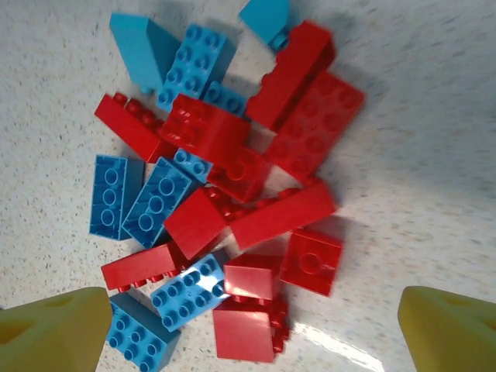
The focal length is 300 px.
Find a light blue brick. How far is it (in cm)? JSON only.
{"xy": [118, 182], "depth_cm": 23.2}
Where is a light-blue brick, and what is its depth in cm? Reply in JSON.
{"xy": [205, 53], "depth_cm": 20.7}
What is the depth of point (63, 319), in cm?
7.2
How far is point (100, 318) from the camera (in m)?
0.088
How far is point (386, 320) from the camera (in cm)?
18.7
